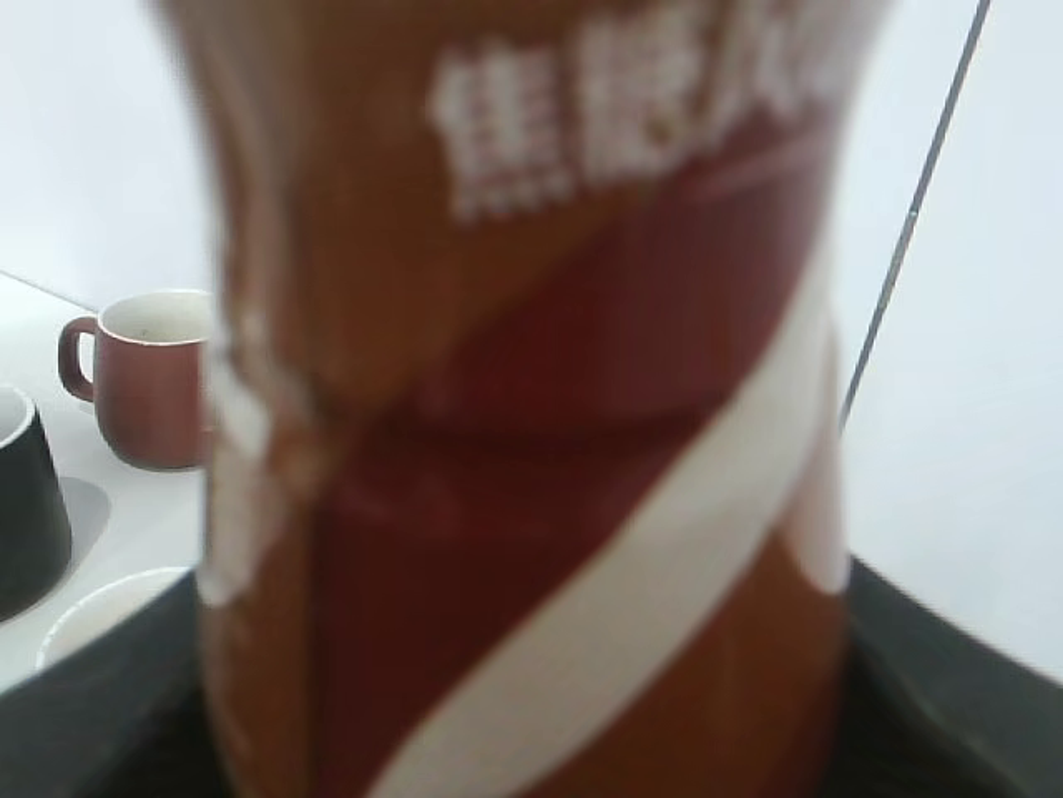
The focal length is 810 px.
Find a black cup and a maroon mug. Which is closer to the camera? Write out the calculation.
Black cup: pixel (35, 524), depth ≈ 36.6 cm
Maroon mug: pixel (145, 391), depth ≈ 43.9 cm
Compare the depths: 36.6 < 43.9
Closer to the camera: black cup
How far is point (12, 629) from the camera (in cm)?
35.5
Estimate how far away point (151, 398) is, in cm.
44.2
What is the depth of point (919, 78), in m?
0.341
